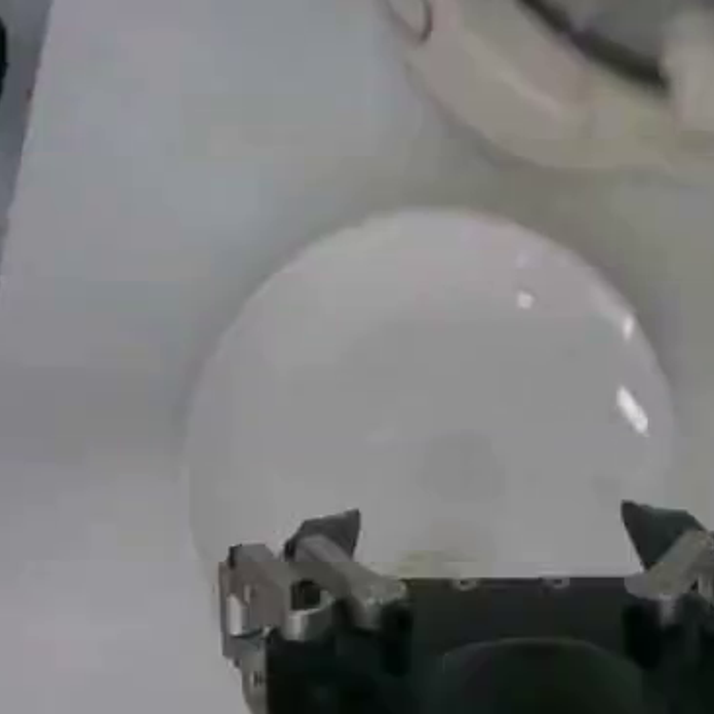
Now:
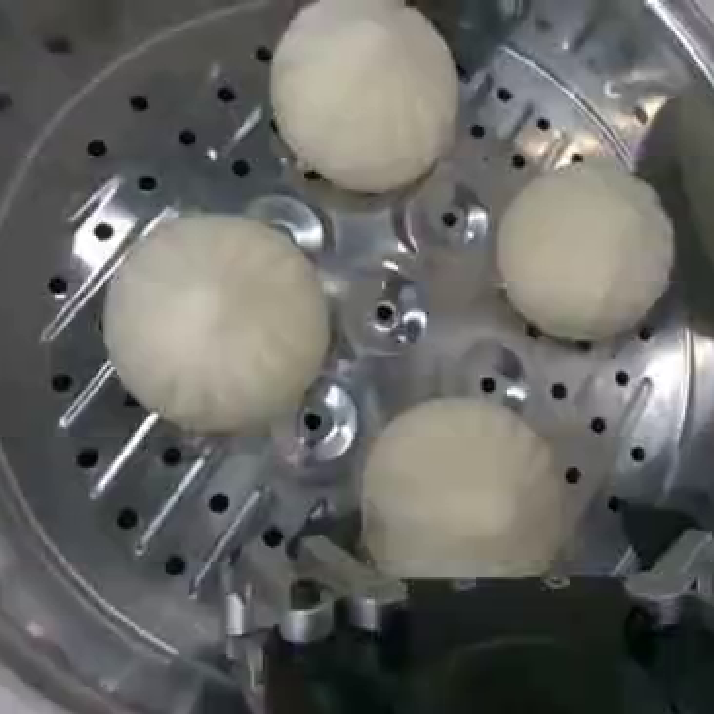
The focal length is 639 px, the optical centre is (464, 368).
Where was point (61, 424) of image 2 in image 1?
out of view
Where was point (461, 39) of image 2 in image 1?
out of view
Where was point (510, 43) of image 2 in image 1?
out of view
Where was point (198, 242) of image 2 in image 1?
out of view
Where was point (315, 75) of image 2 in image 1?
out of view
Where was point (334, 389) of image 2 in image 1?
out of view
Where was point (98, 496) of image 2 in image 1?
out of view
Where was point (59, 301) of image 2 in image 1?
out of view
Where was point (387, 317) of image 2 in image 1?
out of view
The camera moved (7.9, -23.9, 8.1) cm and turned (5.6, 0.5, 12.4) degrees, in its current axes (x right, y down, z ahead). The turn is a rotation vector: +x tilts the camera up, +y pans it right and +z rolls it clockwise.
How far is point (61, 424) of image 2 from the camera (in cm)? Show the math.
Same point in image 1: out of view, so can't triangulate
Depth by eye ≈ 21.7 cm
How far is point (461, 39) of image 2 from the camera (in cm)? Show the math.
Same point in image 1: out of view, so can't triangulate
Depth by eye ≈ 28.0 cm
